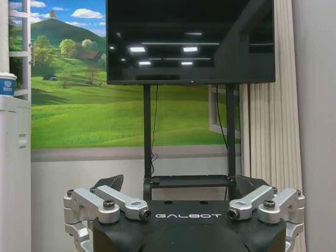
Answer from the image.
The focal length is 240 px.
In camera coordinates, the surface at column 177, row 162 has a depth of 1.60 m.
The television stand at column 189, row 178 sits 1.45 m from the camera.
The surface at column 244, row 54 is at a depth of 1.37 m.
